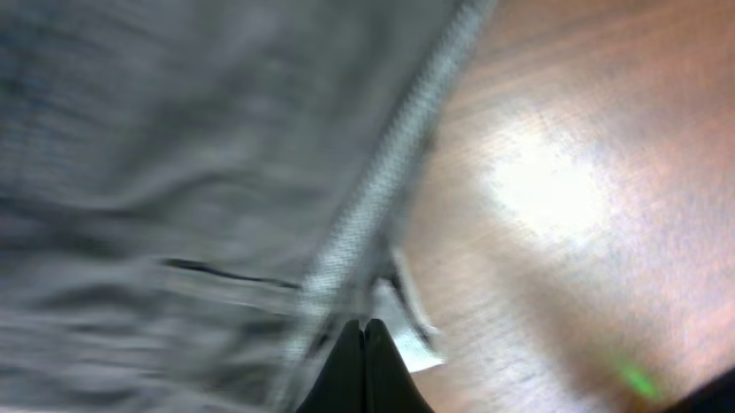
Prompt: Is the point at (x=681, y=231) further away from the camera than the point at (x=426, y=203)? True or false?
Response: true

Prompt: If I'm looking through this camera, how far away is the point at (x=601, y=114), in cm? Digits only.
Response: 19.1

Prompt: camera distance: the point at (x=497, y=291) less than the point at (x=163, y=156)? True or false?
Response: false

Prompt: Is the point at (x=91, y=327) less than 7 cm away from where the picture was taken? True or false?
Response: false

